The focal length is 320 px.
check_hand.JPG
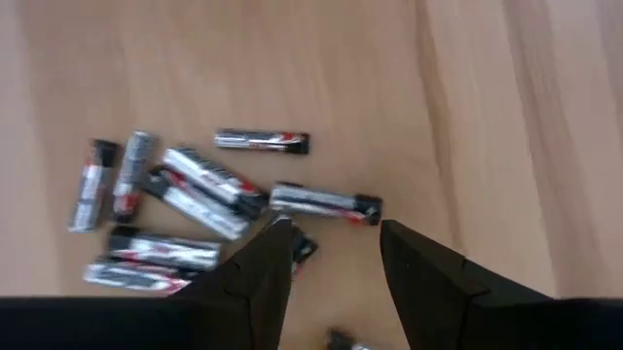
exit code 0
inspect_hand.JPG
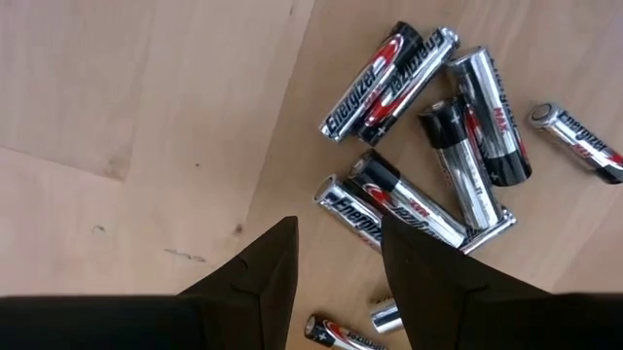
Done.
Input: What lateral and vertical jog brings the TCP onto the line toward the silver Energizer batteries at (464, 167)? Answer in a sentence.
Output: Getting the TCP in line with the silver Energizer batteries at (464, 167) takes 4.1 cm right and 2.2 cm up.
